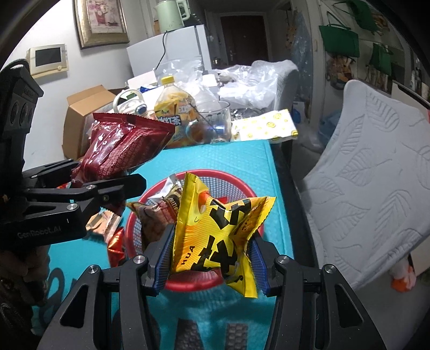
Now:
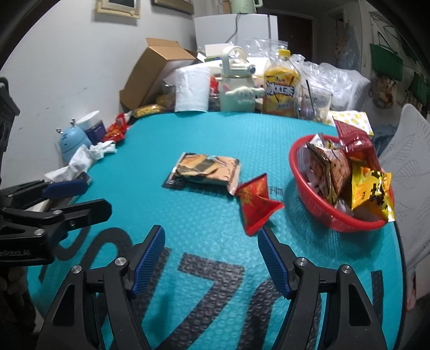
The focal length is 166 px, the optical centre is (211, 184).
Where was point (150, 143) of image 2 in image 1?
hidden
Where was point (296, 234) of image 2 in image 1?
hidden
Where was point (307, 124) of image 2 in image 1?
[200, 150]
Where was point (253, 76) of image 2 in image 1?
[149, 112]
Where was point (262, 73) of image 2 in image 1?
[155, 108]
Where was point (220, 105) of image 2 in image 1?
hidden
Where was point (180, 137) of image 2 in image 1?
hidden
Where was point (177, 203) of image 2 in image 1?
[84, 249]
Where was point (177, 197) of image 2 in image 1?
[84, 245]
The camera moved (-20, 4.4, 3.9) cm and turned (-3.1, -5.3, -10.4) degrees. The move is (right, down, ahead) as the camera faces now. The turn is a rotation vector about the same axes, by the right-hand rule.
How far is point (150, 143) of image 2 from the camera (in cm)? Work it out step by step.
Same point in image 1: hidden, so can't triangulate
Depth ≈ 34.8 cm
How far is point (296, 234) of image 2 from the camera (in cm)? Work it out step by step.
Same point in image 1: hidden, so can't triangulate
Depth ≈ 17.7 cm
